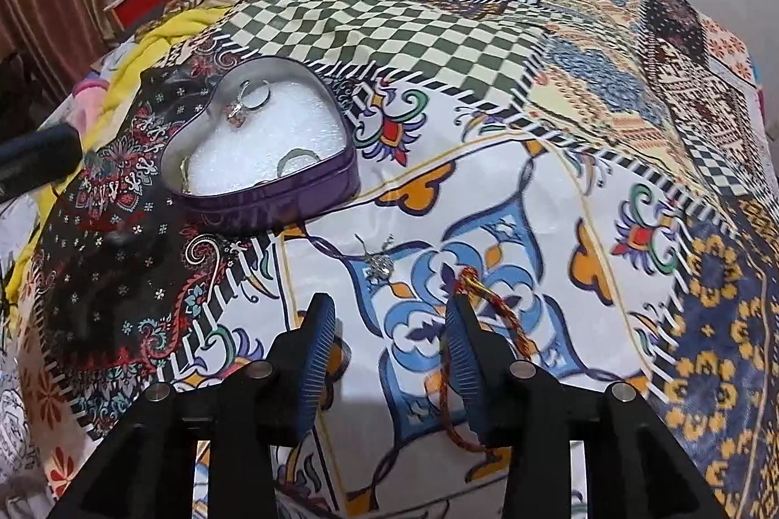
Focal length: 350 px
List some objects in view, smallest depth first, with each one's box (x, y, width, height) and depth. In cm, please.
1. purple heart-shaped box: [160, 56, 199, 179], 15.1 cm
2. yellow cloth: [6, 8, 223, 296], 34.9 cm

